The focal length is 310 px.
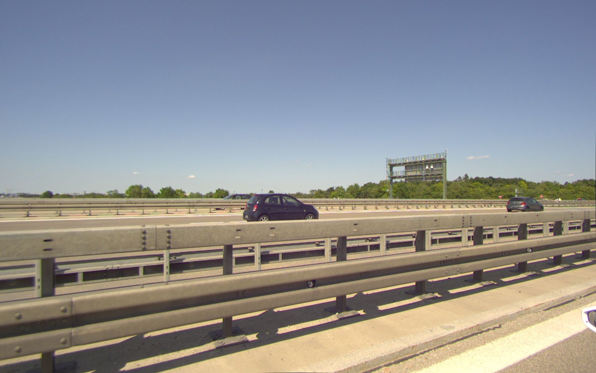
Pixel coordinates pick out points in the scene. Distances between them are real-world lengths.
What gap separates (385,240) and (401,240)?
28.2 inches

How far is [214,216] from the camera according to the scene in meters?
12.9

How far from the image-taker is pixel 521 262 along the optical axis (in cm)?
541

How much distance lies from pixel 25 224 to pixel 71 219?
194 cm

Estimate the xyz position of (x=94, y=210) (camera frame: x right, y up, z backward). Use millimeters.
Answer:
(-12273, -1255, -18204)

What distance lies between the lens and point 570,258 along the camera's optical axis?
6.52 metres

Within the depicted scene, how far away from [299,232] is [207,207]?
10.4m

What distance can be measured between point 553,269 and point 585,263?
1.02 metres

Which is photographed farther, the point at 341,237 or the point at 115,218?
the point at 115,218

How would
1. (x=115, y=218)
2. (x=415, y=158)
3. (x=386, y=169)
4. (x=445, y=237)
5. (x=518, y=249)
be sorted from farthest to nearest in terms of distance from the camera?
(x=386, y=169)
(x=415, y=158)
(x=115, y=218)
(x=445, y=237)
(x=518, y=249)

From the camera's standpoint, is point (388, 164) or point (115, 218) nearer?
point (115, 218)

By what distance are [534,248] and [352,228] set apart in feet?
11.3

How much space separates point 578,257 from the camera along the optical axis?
21.3ft

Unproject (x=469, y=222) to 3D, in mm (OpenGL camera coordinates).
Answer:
(2439, -470, -4407)

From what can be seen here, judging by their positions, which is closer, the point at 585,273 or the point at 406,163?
the point at 585,273

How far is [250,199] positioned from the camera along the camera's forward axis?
14887 mm

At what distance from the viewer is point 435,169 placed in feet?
213

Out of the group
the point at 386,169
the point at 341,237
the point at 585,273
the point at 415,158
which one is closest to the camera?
the point at 341,237

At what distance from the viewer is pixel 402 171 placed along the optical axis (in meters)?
71.2

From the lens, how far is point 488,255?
4.34 m

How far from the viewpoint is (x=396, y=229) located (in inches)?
145

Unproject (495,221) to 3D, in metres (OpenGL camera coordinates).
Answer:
(3.01, -0.48, -4.72)

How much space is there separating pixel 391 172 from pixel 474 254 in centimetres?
7378
